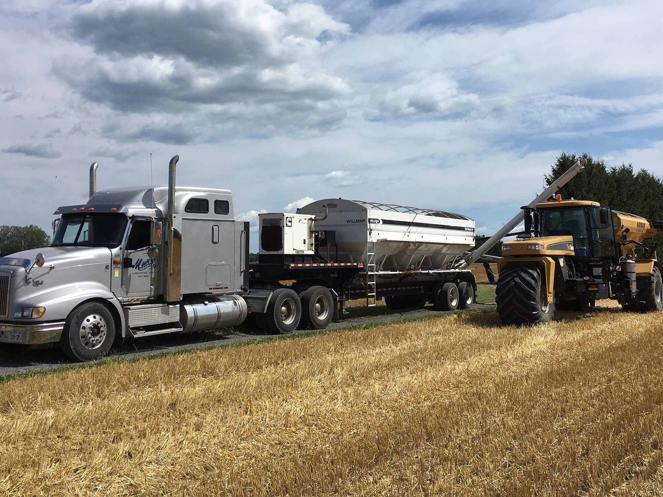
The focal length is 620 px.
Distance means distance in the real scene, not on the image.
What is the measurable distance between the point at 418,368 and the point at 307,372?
4.93 feet

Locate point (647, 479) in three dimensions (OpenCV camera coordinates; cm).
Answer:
(225, 164, 427)

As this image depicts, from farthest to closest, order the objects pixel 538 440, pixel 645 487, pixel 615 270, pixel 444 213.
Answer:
pixel 444 213 → pixel 615 270 → pixel 538 440 → pixel 645 487

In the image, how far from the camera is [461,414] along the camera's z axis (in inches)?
233

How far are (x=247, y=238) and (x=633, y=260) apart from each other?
10.2 meters

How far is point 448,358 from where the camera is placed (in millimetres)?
9023

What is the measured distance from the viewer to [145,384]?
25.8 ft

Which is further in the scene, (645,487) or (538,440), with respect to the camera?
(538,440)

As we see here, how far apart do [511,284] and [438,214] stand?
6.22m

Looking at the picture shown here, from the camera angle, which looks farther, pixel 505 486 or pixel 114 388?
pixel 114 388

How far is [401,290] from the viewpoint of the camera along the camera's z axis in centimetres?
1736

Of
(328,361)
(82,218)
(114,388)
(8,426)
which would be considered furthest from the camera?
(82,218)

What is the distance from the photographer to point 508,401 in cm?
632

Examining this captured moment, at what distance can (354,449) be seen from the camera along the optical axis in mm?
5044

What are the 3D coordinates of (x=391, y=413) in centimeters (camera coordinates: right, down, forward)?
(60, 165, 613)

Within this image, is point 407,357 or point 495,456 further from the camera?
point 407,357

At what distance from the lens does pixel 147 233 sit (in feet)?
38.4

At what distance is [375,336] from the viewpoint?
37.9 ft

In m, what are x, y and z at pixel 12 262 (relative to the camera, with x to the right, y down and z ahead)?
(-5.15, 0.23, 10.27)

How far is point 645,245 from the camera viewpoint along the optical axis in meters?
18.6

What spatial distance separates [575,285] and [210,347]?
27.1 ft

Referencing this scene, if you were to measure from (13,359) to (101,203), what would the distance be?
10.4 feet

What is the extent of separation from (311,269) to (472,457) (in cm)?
1010
